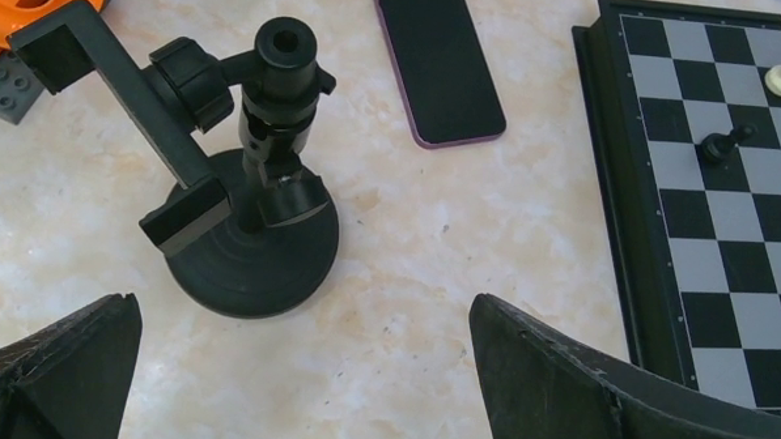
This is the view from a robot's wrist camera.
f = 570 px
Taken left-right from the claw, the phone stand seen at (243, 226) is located 4 centimetres to the left.
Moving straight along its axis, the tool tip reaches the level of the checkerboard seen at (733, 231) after 16 centimetres.
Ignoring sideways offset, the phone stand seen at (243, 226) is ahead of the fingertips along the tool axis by 15 centimetres.
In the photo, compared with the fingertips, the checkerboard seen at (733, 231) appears higher.
